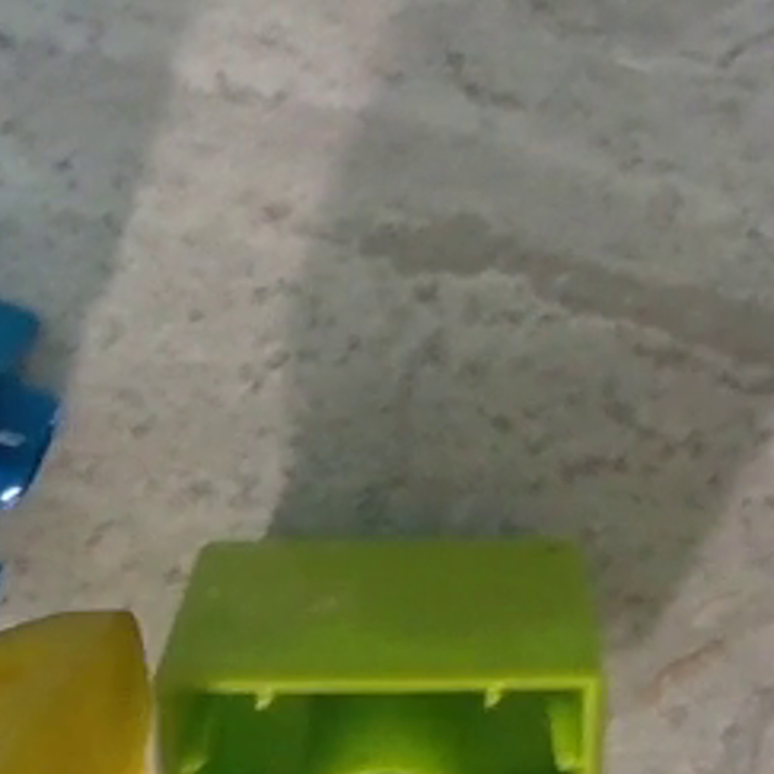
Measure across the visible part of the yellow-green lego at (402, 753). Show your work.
Actual span ≈ 3.1 cm
Opposite edges: (160, 753), (600, 753)
Span in pixels = 600 - 160 = 440 px
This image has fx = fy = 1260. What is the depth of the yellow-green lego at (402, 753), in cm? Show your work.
Distance from the camera = focal length × actual span / span in pixels = 1260 × 3.1 / 440 = 8.9 cm
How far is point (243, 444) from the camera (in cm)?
10.7
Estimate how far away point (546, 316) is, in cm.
10.5
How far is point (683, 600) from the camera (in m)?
0.11
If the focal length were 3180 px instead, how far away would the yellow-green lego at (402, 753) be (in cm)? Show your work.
Distance from the camera = focal length × actual span / span in pixels = 3180 × 3.1 / 440 = 22.4 cm
